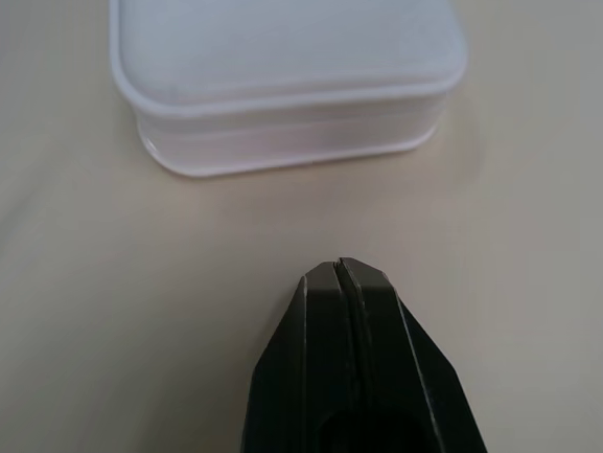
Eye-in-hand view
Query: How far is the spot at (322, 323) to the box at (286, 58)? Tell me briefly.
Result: About 5.7 cm apart.
